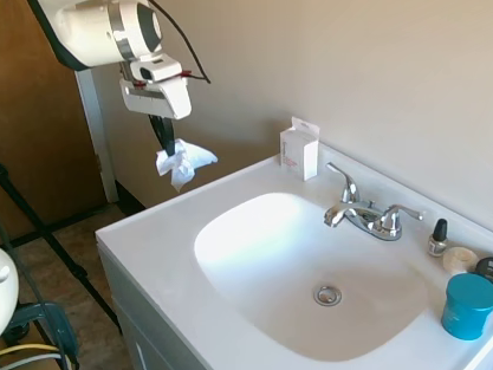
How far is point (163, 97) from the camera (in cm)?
89.3
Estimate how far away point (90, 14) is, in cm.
75.6
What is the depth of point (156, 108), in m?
0.93
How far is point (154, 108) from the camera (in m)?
0.93
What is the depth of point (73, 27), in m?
0.75
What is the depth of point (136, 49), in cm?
78.8
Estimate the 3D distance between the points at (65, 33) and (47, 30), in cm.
3.3
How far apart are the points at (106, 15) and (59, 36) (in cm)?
8.4
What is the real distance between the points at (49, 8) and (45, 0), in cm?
2.5
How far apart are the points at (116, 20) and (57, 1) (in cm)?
13.9
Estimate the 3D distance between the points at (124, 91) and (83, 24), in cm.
23.9
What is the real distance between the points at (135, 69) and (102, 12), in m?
0.13
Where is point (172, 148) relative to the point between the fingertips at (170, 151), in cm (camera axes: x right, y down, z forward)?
0.5, -0.7, -0.9
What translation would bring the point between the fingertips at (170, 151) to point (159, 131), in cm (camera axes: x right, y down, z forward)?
-1.6, -4.0, -3.0
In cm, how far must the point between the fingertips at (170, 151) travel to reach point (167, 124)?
6.8
